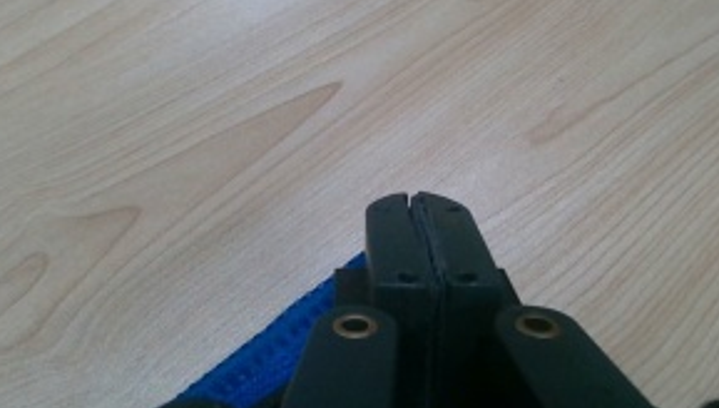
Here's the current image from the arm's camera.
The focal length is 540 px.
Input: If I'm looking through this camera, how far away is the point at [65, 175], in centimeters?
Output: 14.9
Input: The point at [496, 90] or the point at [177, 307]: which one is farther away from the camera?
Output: point at [496, 90]
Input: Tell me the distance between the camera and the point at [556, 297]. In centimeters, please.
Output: 14.8
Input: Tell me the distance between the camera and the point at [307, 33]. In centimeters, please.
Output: 18.1
